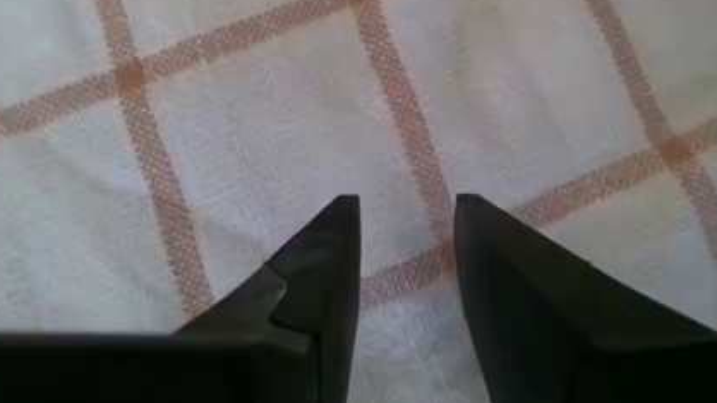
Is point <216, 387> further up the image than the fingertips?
No.

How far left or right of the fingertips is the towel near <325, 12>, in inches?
Should be 0.8 in to the left.

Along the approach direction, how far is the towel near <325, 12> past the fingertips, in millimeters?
Still 47 mm.

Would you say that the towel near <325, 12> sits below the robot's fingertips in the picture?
No.

